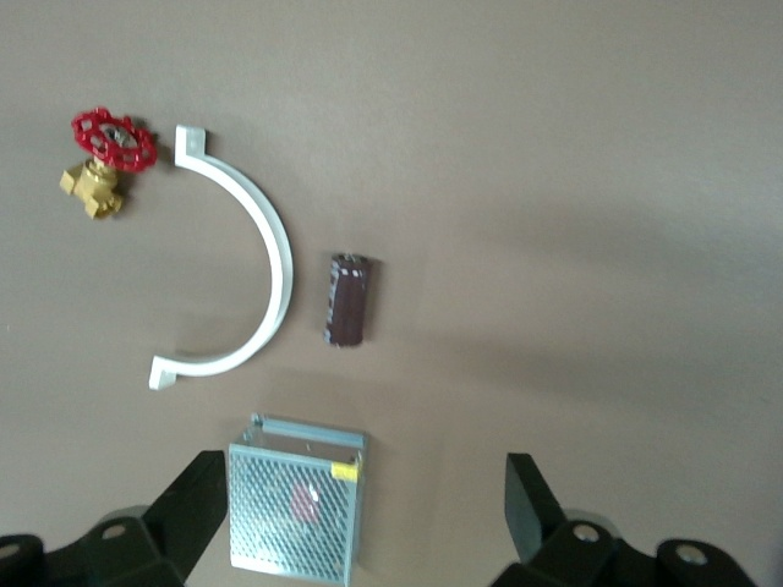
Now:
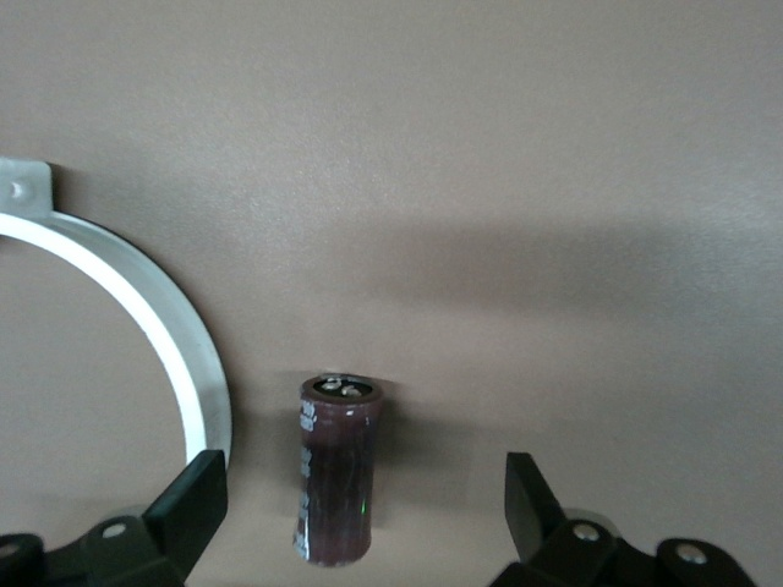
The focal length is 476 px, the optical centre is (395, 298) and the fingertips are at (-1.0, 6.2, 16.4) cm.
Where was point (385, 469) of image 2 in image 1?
[373, 307]
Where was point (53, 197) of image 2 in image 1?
[205, 147]
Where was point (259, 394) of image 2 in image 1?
[308, 261]
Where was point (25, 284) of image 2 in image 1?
[186, 194]
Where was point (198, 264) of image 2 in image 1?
[280, 189]
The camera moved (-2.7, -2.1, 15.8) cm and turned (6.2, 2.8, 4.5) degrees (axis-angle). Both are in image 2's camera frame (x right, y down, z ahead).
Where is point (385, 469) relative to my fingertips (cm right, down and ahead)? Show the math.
Same point in image 1: (373, 307)
Lens distortion: small
With the camera's turn undone = (373, 307) rotated by (-6.2, -2.8, -4.5) degrees = (352, 362)
Shift in y = 362 - 469 = -107 px
Pixels from centre = 362 - 298 = 64 px
Depth = (focal length * move down - pixels from centre * move ahead) / shift = (476 * (-2.1) - 64 * 15.8) / (-107) = (-999.6 - 1011.2) / (-107) = -2010.8 / (-107) = 18.8 cm
Right of the camera = (x - centre x) * depth / focal length = (385 - 395) * 18.8 / 476 = -0.4 cm
Down from the camera = (y - centre y) * depth / focal length = (469 - 298) * 18.8 / 476 = 6.8 cm
Offset = (right, down, depth) - fingertips = (-0.4, 6.8, 18.8) - (-1.0, 6.2, 16.4) = (0.6, 0.6, 2.4) cm
Between the fingers? no
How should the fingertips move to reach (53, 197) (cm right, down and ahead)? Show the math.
Same point in image 1: (205, 147)
Lens distortion: small
With the camera's turn undone = (205, 147) rotated by (-6.2, -2.8, -4.5) degrees = (174, 215)
Shift in x = 174 - 53 = 121 px
Pixels from centre = 174 - 395 = -221 px
Depth = (focal length * move right - pixels from centre * move ahead) / shift = (476 * (-2.7) - (-221) * 15.8) / 121 = (-1285.2 - (-3491.8)) / 121 = 2206.6 / 121 = 18.2 cm
Right of the camera: about -13.3 cm
Down from the camera: about -3.9 cm
Offset = (right, down, depth) - fingertips = (-13.3, -3.9, 18.2) - (-1.0, 6.2, 16.4) = (-12.3, -10.1, 1.8) cm
Between the fingers? no
